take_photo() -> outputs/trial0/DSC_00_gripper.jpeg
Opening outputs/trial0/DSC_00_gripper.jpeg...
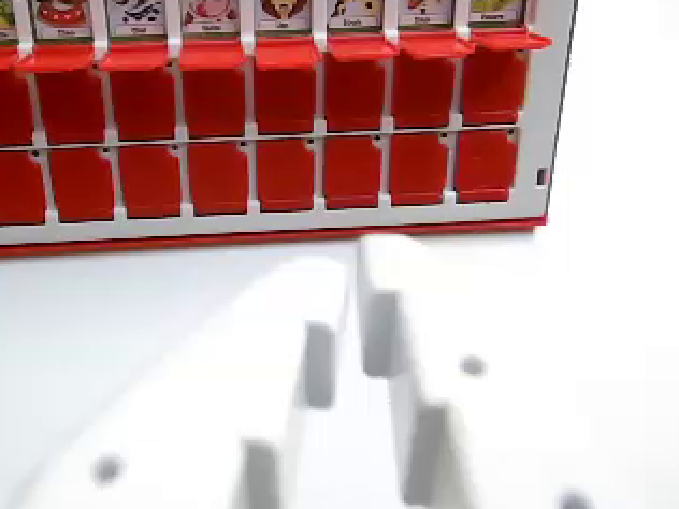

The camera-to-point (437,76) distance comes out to 13 inches.
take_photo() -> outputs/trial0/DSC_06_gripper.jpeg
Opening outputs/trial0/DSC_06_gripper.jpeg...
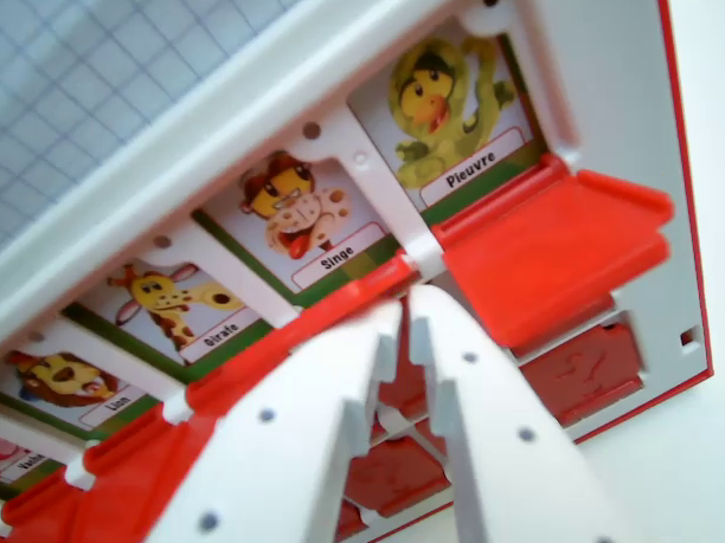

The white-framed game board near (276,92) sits 2 inches from the camera.
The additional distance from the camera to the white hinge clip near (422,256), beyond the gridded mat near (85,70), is 1 inch.
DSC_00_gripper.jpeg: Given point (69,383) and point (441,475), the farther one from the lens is point (69,383).
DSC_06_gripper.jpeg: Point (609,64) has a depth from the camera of 2 inches.
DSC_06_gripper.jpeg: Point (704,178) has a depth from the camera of 5 inches.
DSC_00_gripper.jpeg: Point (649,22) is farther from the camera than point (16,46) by 5 inches.
